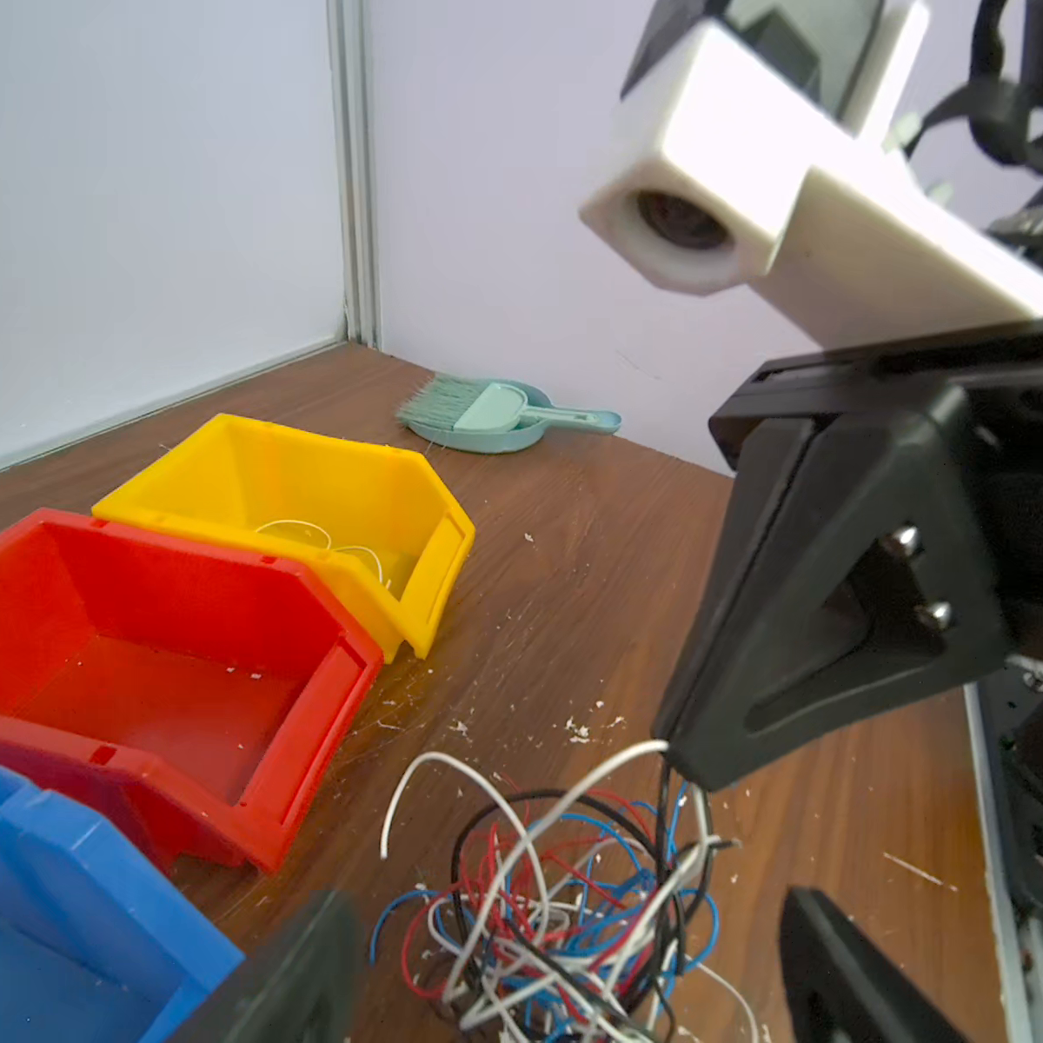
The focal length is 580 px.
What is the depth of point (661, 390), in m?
0.638
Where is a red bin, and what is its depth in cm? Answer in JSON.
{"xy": [149, 667], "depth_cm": 33.1}
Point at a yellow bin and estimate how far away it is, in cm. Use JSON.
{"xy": [353, 508], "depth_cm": 41.6}
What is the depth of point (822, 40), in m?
0.089
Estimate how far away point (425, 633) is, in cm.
34.0
